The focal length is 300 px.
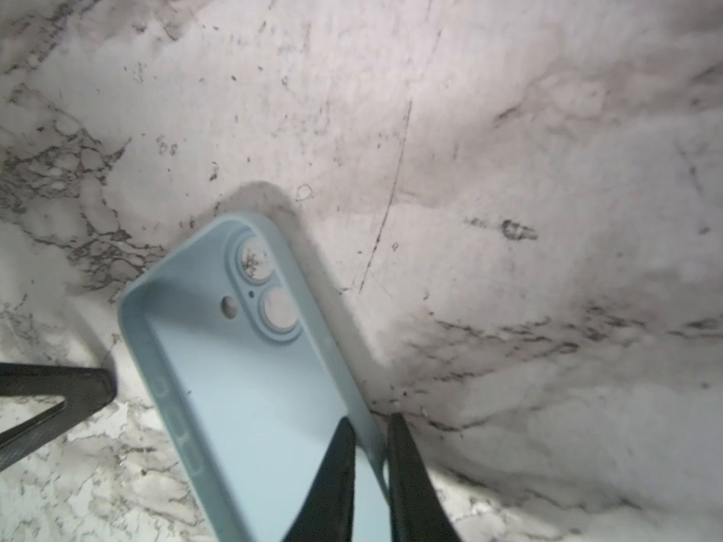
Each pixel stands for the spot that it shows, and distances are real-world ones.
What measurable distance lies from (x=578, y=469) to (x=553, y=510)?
0.01 meters

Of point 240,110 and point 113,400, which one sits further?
point 113,400

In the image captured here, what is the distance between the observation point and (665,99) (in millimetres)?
66

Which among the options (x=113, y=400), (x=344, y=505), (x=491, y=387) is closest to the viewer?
(x=344, y=505)

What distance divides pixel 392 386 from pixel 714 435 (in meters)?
0.08

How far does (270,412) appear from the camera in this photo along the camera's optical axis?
0.11 m

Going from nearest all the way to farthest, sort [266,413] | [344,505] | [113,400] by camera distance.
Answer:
[344,505] → [266,413] → [113,400]

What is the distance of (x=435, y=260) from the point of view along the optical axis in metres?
0.09

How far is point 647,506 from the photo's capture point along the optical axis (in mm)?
78

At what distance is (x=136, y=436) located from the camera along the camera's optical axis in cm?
13.8

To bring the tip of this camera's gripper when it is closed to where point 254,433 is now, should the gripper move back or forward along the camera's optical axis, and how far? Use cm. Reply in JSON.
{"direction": "forward", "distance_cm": 1.8}

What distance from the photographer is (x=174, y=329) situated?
0.12 meters

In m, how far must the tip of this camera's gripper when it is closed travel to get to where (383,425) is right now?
0.006

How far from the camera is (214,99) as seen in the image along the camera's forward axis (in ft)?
0.34

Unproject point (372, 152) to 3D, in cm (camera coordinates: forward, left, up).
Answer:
(8.9, -0.3, 3.3)

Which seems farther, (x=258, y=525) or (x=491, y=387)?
(x=258, y=525)

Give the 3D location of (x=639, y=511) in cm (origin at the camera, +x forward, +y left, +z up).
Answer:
(7.9, -7.3, -5.9)

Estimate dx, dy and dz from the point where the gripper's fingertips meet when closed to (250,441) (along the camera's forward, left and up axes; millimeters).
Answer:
(20, 43, -12)

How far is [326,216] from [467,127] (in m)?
0.05

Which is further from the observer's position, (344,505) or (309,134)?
(309,134)

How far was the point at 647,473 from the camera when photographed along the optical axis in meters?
0.08

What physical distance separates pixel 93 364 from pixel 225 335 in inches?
3.08

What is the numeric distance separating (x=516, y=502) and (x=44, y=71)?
0.23 m

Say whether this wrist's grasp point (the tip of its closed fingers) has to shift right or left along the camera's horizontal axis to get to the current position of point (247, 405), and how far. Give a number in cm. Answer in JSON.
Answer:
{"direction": "left", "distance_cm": 4.4}

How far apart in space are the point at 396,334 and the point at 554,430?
0.163 ft

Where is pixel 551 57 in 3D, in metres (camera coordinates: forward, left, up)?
(0.071, -0.047, 0.049)

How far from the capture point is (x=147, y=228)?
121 millimetres
